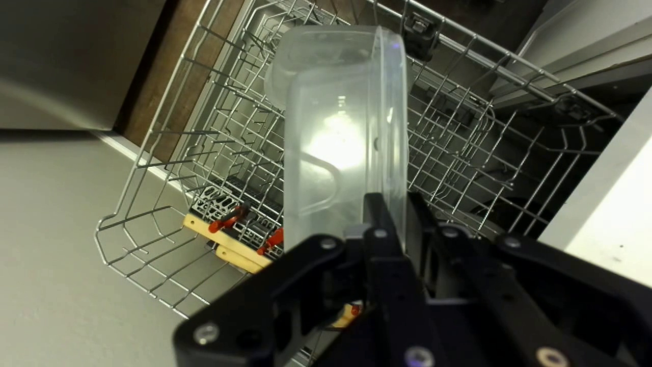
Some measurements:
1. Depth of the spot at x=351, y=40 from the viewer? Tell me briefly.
The range from the camera to the spot at x=351, y=40 is 549 millimetres.
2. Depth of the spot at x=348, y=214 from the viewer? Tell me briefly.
The range from the camera to the spot at x=348, y=214 is 198 millimetres.
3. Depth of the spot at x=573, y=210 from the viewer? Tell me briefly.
The range from the camera to the spot at x=573, y=210 is 252 millimetres.
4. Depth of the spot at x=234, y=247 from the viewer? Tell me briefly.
The range from the camera to the spot at x=234, y=247 is 605 millimetres.
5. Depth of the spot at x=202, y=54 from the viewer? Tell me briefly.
The range from the camera to the spot at x=202, y=54 is 1234 millimetres.
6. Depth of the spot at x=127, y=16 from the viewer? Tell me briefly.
The range from the camera to the spot at x=127, y=16 is 1059 millimetres.
